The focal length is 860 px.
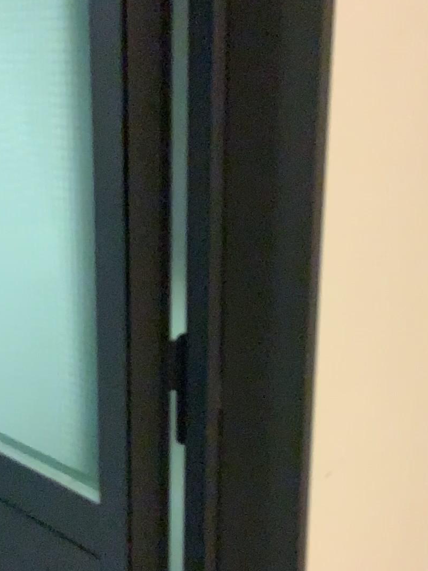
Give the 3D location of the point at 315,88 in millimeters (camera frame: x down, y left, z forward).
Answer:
(-203, -105, 901)

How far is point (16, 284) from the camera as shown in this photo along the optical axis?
48.6 inches

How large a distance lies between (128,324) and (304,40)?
16.0 inches

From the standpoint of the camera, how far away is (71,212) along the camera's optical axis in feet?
3.66

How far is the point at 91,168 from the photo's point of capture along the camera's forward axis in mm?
1060

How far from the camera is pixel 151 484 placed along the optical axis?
3.71 ft

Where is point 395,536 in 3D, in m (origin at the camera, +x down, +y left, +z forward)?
(0.44, -0.32, 1.50)

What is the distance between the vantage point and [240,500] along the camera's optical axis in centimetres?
104

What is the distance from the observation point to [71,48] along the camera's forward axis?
3.51 feet

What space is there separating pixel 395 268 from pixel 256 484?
1.43ft

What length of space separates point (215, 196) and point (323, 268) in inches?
5.8

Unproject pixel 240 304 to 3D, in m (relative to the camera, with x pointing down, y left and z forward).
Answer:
(0.02, -0.03, 0.98)

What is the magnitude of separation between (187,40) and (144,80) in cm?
9

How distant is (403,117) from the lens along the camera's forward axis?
1.21m

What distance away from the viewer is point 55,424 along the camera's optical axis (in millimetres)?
1218

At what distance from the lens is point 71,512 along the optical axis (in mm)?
1203
